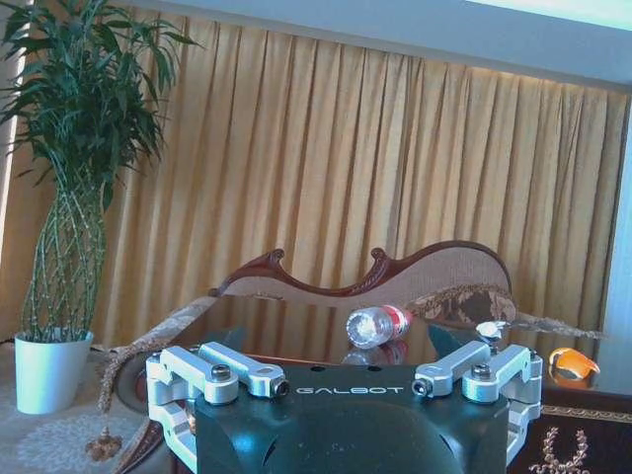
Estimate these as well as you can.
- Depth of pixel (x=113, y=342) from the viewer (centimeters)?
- 258.9 centimeters.
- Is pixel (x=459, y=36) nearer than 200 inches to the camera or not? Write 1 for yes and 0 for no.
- 1
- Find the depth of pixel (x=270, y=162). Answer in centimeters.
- 266.7 centimeters.
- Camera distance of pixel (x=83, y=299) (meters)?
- 2.047 meters.
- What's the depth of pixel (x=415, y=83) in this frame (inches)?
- 108.7 inches.
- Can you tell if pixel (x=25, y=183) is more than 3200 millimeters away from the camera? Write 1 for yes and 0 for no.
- 0
